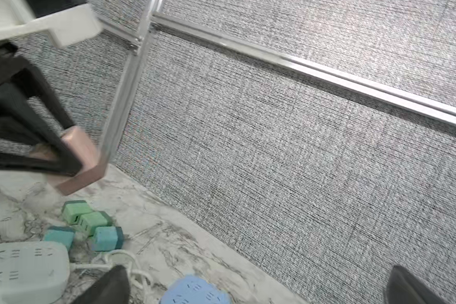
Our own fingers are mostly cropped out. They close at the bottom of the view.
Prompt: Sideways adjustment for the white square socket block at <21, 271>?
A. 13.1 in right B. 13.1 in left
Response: B.

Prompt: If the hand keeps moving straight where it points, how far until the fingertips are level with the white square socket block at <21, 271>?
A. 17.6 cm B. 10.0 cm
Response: A.

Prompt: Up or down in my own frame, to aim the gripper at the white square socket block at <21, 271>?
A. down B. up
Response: A.

